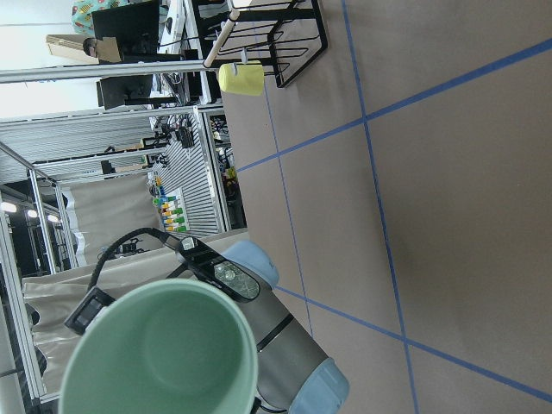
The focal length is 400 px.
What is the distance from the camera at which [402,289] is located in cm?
70.1

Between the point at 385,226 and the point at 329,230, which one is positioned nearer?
the point at 385,226

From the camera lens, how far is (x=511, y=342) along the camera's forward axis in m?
0.51

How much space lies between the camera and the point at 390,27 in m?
0.60

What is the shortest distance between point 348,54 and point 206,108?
142.4 centimetres

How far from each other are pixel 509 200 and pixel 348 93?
1.163 feet

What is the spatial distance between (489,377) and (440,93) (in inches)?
15.85

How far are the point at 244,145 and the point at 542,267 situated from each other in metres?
1.00

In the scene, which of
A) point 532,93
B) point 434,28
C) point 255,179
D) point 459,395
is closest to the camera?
point 532,93

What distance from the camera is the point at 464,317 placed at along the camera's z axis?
58.0 cm

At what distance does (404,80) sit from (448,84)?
83mm

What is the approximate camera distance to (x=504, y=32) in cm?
44.0

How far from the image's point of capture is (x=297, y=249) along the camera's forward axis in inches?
42.74

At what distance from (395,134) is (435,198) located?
12.4 cm

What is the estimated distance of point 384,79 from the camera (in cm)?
63.6

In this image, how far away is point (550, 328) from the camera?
18.08 inches

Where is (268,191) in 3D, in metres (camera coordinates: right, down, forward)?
(-0.023, -0.044, 1.201)

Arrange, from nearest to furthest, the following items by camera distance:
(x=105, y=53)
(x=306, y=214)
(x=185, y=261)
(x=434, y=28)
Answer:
(x=185, y=261) → (x=434, y=28) → (x=306, y=214) → (x=105, y=53)

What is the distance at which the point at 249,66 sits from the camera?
86.1cm

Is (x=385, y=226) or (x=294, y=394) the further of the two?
(x=385, y=226)

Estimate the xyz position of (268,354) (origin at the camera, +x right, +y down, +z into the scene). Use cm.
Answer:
(-0.7, 14.8, 39.4)

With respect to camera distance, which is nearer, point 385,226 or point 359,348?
point 385,226

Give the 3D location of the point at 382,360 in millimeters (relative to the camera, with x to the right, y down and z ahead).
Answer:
(215, 315, 806)
